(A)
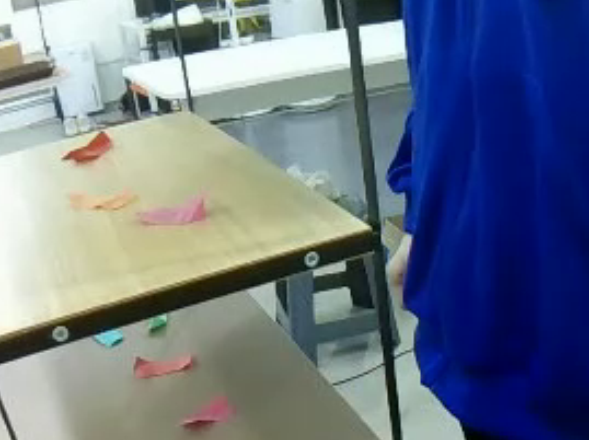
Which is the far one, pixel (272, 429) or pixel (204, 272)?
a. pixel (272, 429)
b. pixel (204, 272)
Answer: a.
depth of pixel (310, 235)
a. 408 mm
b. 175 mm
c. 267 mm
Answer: a.
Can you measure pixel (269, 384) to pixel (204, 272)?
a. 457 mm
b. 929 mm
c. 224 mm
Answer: c.
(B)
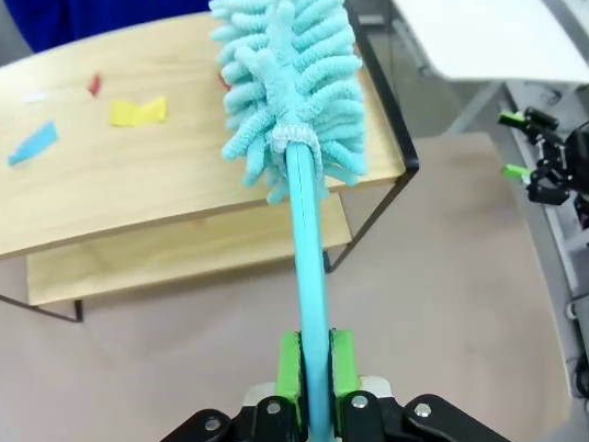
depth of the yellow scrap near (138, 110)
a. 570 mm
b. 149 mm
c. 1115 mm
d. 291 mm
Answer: d.
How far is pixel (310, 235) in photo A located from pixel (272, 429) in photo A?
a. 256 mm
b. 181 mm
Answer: b.
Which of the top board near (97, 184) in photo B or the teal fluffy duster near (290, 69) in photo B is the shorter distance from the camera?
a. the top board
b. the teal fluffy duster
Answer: b.
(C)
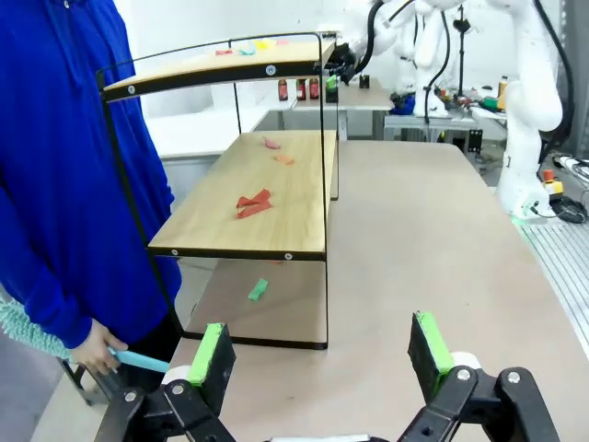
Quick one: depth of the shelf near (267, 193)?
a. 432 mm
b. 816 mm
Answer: a.
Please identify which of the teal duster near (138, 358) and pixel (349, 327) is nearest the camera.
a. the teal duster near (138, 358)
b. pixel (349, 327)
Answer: b.
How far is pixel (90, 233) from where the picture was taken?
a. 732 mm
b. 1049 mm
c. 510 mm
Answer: c.
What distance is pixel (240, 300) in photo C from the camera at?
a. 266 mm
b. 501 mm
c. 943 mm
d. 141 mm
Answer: b.
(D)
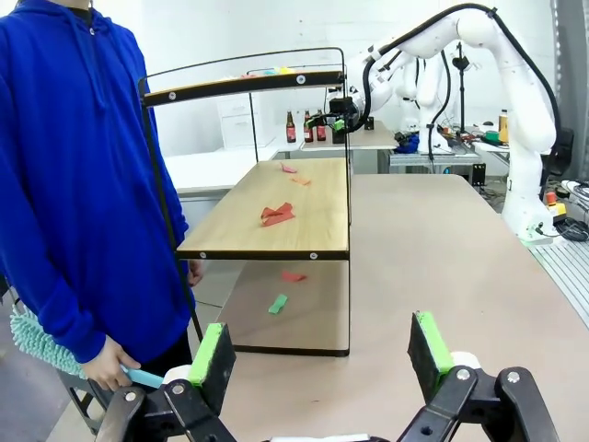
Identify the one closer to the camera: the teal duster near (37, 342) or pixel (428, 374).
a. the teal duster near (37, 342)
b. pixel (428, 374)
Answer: b.
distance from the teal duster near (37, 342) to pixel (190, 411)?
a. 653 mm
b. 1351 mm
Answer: a.
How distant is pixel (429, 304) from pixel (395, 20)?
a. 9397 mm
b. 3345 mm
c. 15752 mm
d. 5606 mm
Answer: b.
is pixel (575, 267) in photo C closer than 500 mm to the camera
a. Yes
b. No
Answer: b.
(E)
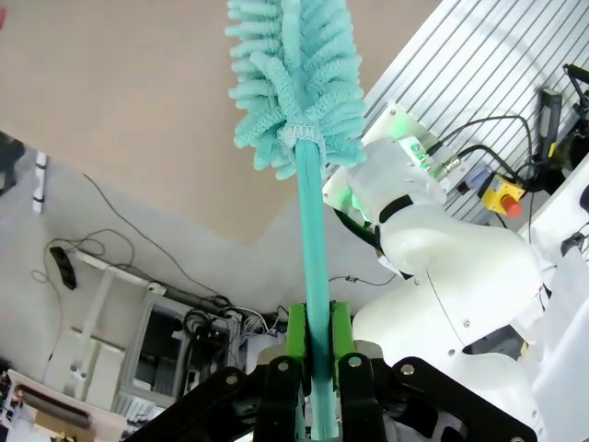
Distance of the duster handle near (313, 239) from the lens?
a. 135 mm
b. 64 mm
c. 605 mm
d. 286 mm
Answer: a.
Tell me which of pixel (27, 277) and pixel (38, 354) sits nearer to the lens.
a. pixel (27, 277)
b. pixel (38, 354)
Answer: a.
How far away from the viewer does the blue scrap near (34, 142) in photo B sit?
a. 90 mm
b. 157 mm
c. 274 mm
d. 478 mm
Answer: c.
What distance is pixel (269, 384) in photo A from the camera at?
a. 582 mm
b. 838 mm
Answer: a.
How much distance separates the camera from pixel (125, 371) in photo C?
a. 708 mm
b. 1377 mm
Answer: a.
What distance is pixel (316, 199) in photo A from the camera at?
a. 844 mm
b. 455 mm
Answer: b.
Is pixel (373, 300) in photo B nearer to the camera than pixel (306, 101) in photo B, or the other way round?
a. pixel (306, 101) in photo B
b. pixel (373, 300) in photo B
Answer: a.
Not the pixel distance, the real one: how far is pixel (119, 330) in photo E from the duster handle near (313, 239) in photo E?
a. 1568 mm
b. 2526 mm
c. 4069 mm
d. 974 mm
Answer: b.
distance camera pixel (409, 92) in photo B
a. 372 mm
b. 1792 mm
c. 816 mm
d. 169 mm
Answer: b.
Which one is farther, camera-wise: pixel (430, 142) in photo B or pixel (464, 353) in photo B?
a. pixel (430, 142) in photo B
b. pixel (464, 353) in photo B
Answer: a.
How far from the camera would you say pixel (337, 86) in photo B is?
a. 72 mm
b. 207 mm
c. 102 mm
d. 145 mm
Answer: d.
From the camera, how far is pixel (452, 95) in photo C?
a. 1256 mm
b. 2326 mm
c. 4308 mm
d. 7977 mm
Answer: b.
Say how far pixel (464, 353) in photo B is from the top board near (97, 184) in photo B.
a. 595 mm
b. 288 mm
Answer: a.
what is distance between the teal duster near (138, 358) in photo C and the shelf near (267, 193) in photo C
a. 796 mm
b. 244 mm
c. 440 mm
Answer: c.
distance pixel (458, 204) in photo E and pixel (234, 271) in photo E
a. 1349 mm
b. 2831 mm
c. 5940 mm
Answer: a.
